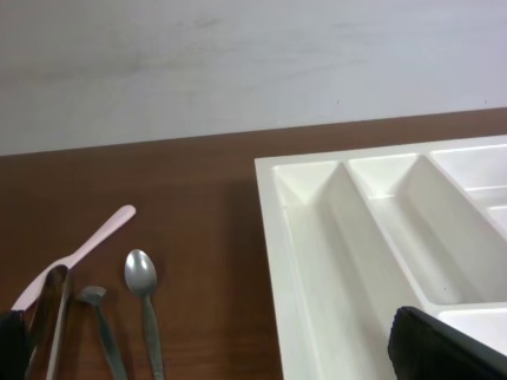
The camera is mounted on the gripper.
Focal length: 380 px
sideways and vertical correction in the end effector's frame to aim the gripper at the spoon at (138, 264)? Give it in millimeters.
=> Left 64 mm and down 128 mm
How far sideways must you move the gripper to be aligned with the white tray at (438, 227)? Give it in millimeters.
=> Right 213 mm
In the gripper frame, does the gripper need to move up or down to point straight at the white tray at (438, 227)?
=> Down
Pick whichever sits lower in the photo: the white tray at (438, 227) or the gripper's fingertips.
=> The gripper's fingertips
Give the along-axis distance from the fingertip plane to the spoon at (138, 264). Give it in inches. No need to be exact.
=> 8 in
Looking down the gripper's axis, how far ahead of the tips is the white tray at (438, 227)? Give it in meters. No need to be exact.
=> 0.24 m
